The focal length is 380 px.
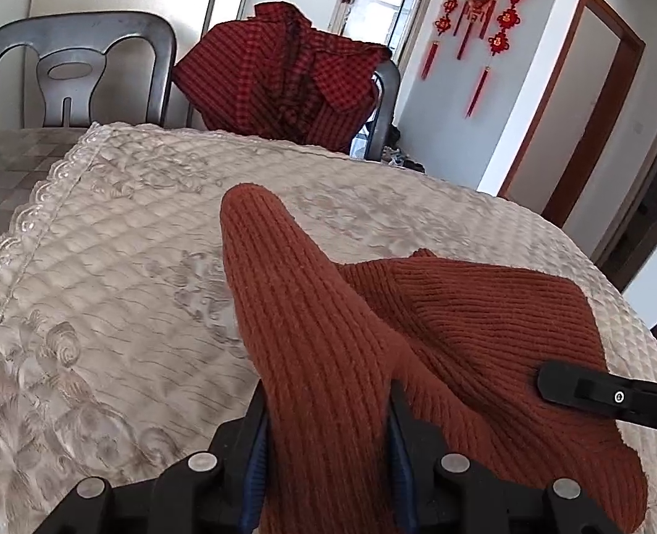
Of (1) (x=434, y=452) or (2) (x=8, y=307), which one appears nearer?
(1) (x=434, y=452)

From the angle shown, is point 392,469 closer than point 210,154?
Yes

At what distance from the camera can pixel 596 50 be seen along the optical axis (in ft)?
6.00

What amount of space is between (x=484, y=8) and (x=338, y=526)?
9.776ft

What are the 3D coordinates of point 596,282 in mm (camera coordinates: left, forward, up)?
(-412, 480, -17)

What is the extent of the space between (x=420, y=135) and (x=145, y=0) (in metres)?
2.53

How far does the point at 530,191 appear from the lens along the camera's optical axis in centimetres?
247.9

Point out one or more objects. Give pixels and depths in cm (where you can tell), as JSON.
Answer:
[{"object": "rust-brown knitted garment", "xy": [467, 335]}, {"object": "red checked garment", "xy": [288, 74], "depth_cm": 67.8}, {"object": "quilted cream tablecloth", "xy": [97, 285], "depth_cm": 22.0}, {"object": "dark chair", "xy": [71, 68], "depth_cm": 47.8}]

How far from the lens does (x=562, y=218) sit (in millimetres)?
2549

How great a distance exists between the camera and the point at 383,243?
14.32 inches

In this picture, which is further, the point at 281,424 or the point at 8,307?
the point at 8,307

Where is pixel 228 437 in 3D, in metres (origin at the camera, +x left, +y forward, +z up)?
(0.024, 0.083, -0.041)

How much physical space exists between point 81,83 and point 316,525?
709 mm

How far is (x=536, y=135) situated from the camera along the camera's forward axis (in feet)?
7.01

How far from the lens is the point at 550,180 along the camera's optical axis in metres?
2.48

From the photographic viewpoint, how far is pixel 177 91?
0.69 m

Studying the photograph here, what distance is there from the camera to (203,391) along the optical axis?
186 millimetres

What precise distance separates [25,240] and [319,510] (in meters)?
0.29
